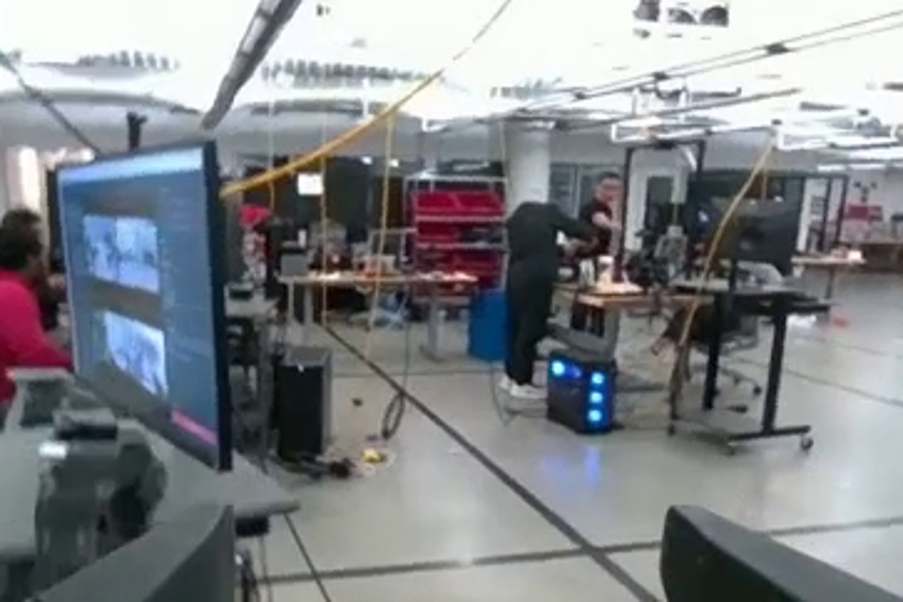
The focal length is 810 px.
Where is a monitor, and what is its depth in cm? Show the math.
Pixel: (138, 205)
Opposite edges: (131, 156), (164, 435)
Span in the image = sqrt((164 - 131)^2 + (435 - 156)^2) = 281 px
Actual span ≈ 41.2 cm
Distance from the camera = focal length * actual span / span in the image = 810 * 41.2 / 281 = 118.8 cm
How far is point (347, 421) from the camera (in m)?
5.213
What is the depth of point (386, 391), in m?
5.891
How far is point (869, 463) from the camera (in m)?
4.736
